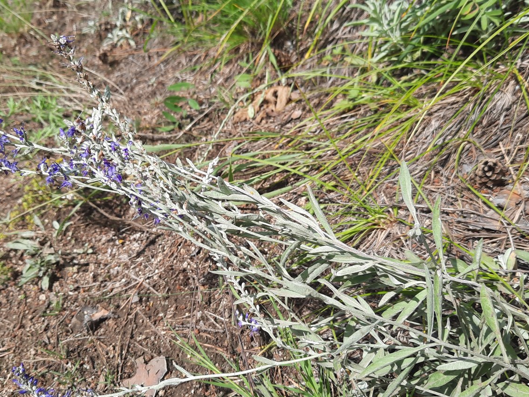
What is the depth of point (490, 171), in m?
0.50
